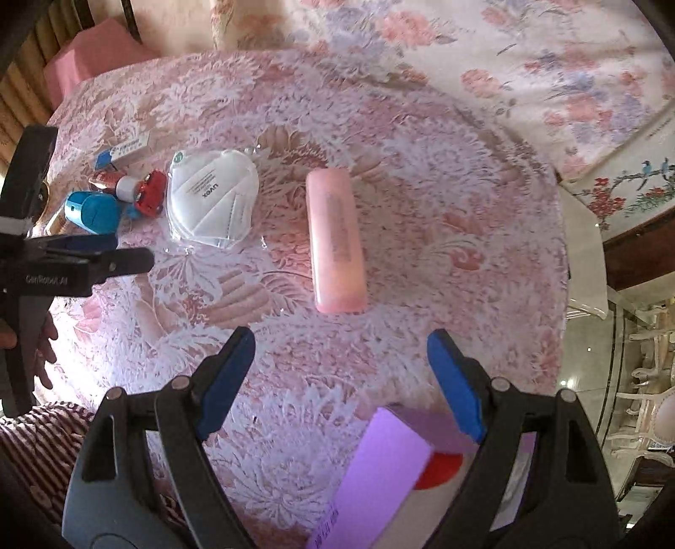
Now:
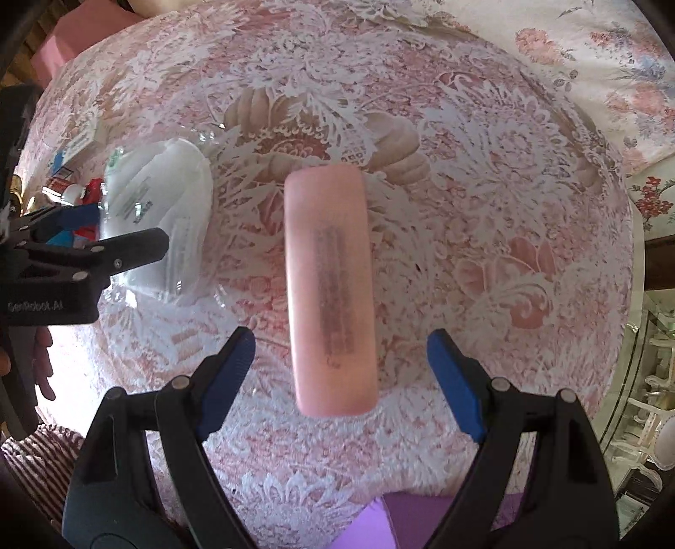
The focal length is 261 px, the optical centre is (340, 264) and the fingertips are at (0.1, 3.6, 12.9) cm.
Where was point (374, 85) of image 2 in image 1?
[353, 125]
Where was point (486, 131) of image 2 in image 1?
[425, 150]
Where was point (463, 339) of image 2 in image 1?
[419, 273]
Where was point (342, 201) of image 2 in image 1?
[340, 188]
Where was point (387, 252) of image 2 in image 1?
[365, 219]
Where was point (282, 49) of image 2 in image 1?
[292, 99]
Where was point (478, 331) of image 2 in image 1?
[428, 268]
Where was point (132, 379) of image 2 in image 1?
[173, 320]
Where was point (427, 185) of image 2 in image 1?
[386, 183]
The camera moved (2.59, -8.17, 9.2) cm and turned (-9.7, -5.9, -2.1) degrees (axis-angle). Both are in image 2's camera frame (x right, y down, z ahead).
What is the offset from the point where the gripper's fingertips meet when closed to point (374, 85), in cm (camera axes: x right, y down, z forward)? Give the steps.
In image 1: (353, 125)
Lens distortion: too large to triangulate
Estimated depth ≈ 17.1 cm
Right of the camera ≈ 2.8 cm
Down from the camera ≈ -14.4 cm
Offset = (right, down, depth) - fingertips = (2.8, -14.4, 17.1) - (0.1, 3.6, 12.9) = (2.7, -18.0, 4.2) cm
Would closing now pinch that exact spot? no
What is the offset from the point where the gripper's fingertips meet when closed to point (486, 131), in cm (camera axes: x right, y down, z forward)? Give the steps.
In image 1: (425, 150)
Lens distortion: too large to triangulate
Estimated depth ≈ 17.1 cm
Right of the camera ≈ 12.2 cm
Down from the camera ≈ -11.1 cm
Offset = (right, down, depth) - fingertips = (12.2, -11.1, 17.1) - (0.1, 3.6, 12.9) = (12.1, -14.7, 4.2) cm
Would closing now pinch that exact spot? no
